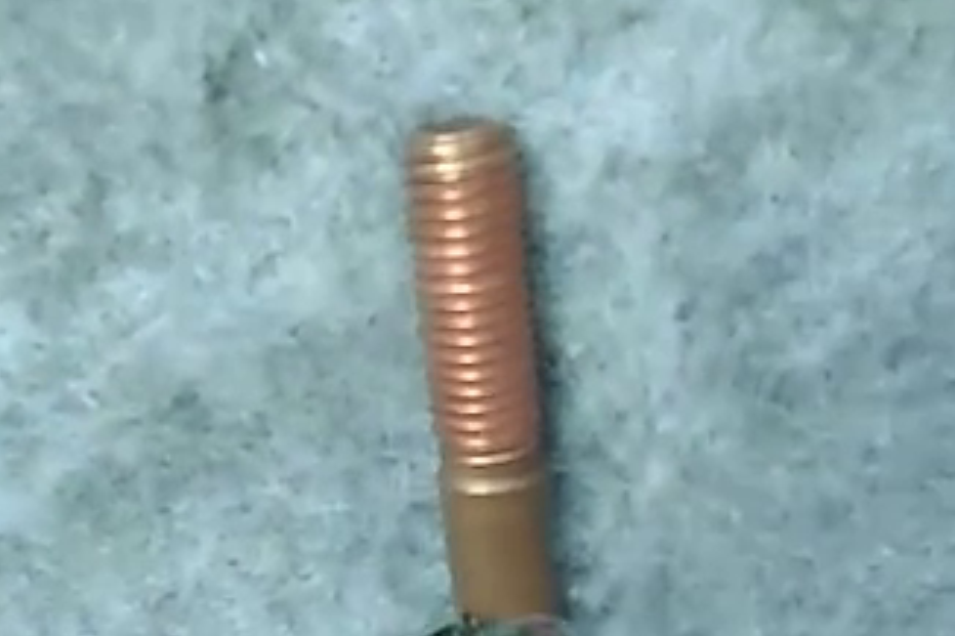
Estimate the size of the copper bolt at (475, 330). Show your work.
Real span ≈ 4.4 cm
Edge pixels: (459, 120), (499, 620)
Span in the image = √((499 - 459)² + (620 - 120)²) = 502 px
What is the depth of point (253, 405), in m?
0.116
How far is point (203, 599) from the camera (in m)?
0.127
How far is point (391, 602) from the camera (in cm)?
12.5
